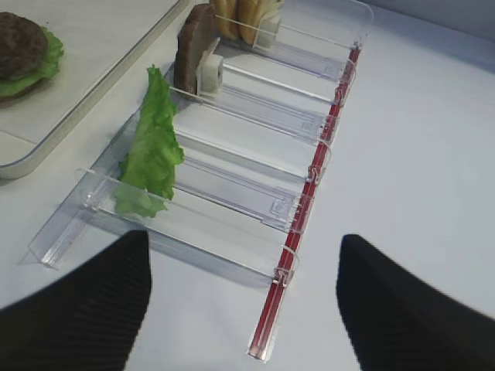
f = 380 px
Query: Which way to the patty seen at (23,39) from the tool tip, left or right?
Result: left
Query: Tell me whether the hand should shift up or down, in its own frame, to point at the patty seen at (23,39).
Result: up
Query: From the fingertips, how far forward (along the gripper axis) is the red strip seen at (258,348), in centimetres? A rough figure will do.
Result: 10
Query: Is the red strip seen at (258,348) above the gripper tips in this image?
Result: no
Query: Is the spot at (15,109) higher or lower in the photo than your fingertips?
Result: higher
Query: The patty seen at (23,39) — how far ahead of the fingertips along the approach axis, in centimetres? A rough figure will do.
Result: 28
